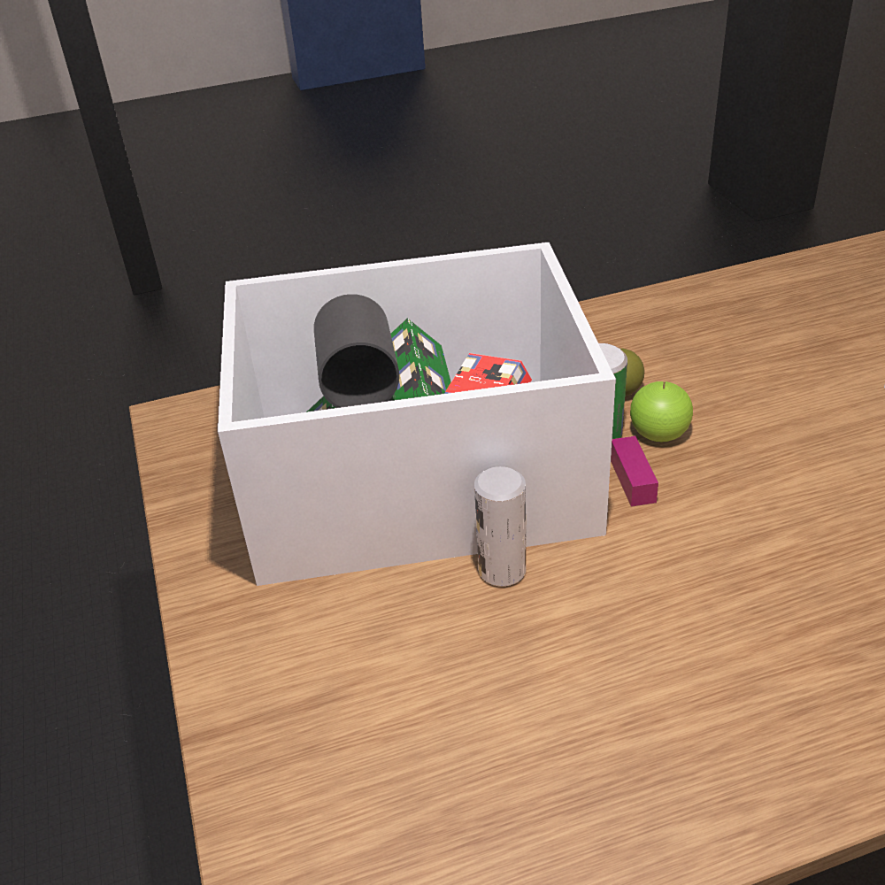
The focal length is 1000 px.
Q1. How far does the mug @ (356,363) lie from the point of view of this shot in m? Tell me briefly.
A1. Roughly 1.153 metres.

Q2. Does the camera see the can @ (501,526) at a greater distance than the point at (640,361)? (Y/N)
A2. N

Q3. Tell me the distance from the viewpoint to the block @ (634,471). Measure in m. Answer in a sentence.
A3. I'd say 1.185 metres.

